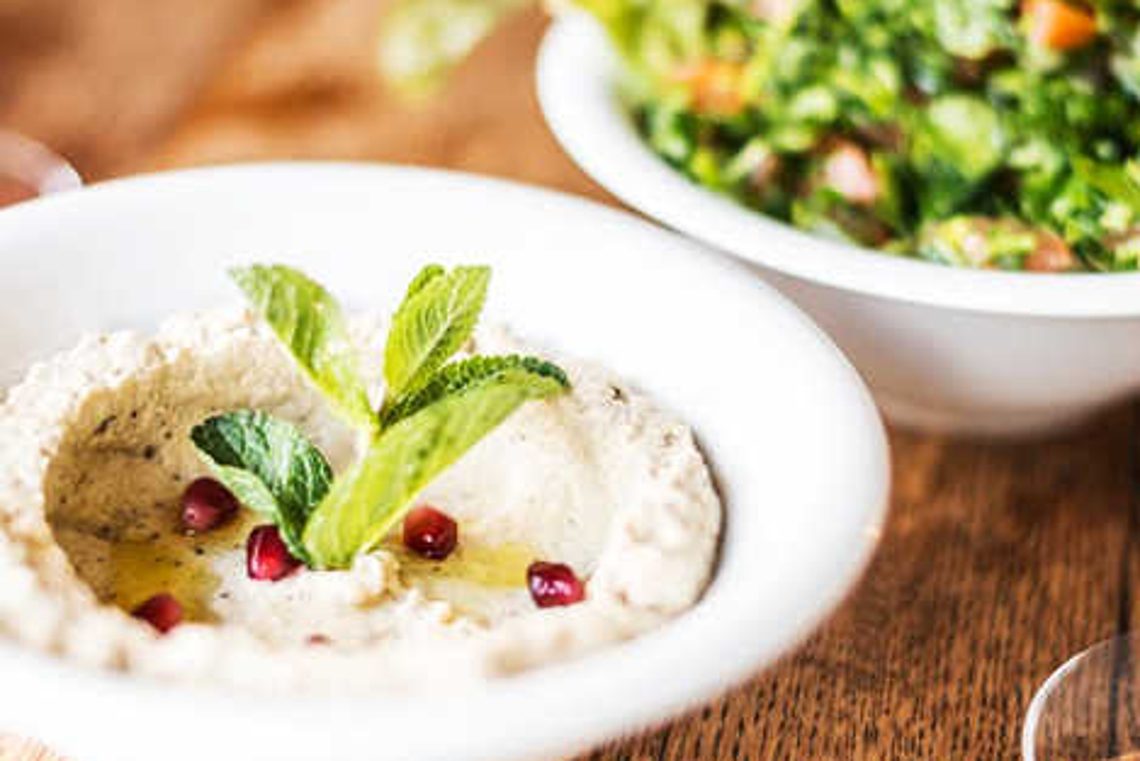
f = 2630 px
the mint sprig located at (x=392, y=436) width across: 53 millimetres
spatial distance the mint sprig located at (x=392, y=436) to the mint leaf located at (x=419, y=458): 7 millimetres
